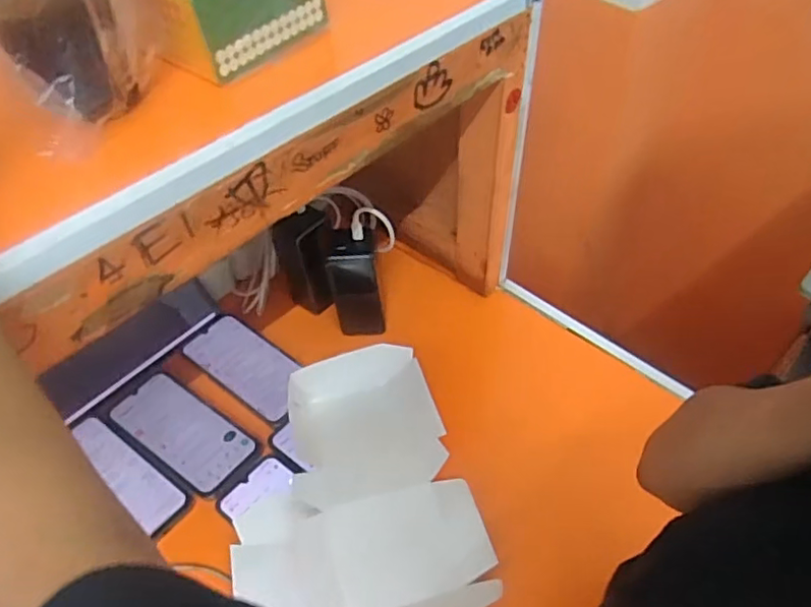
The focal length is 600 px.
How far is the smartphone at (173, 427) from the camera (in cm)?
65.9
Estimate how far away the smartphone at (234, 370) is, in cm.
70.8
